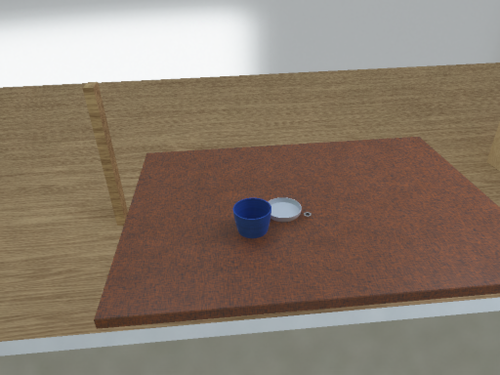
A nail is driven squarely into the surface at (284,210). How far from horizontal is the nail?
roughly 90°
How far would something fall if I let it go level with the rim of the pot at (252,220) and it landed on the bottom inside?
roughly 63 millimeters
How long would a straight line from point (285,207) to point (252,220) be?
roughly 182 millimeters
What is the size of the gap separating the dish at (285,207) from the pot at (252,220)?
roughly 18 millimeters
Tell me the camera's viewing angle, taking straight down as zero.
roughly 59°
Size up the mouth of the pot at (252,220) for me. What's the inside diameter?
roughly 94 millimeters
